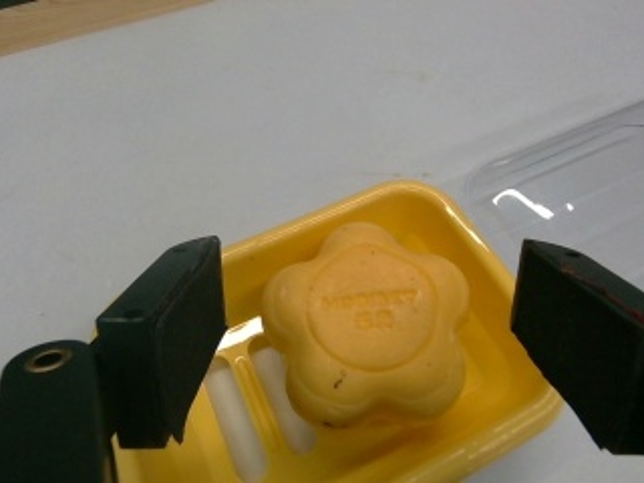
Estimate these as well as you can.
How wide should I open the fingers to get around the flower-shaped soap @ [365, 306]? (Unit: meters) Close to 0.056 meters.
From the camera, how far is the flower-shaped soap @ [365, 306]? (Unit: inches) Looks like 4.9 inches.
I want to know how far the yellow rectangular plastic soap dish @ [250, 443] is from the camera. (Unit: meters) Estimated at 0.143 meters.
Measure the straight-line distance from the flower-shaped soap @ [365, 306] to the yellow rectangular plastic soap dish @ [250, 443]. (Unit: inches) I get 2.5 inches.
